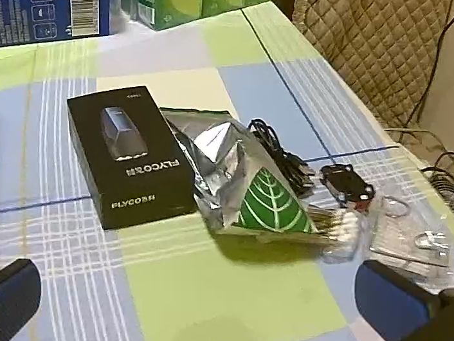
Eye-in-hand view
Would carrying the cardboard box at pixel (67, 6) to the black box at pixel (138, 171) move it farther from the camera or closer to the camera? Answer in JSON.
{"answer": "closer"}

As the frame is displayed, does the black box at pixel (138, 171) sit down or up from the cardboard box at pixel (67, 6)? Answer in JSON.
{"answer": "down"}

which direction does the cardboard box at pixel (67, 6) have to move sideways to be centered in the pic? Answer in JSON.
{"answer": "right"}

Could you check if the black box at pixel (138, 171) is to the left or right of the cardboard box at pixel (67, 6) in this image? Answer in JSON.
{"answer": "right"}

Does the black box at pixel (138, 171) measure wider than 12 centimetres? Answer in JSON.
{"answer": false}

